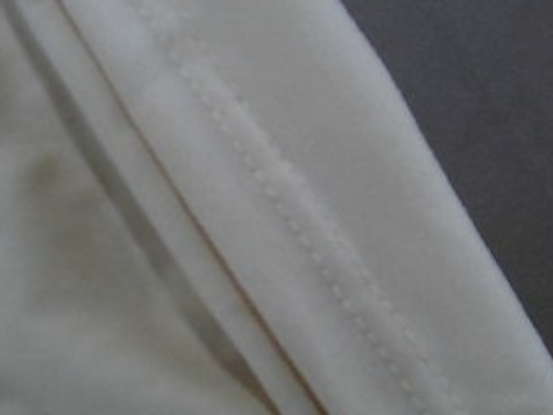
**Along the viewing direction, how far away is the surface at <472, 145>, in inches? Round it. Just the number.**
7

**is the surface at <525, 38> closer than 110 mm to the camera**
no

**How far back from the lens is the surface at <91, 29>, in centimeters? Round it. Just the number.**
16

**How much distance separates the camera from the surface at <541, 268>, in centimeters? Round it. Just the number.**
16

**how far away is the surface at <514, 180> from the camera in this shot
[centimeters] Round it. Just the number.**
17

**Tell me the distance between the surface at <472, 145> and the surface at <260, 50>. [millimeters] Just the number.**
47

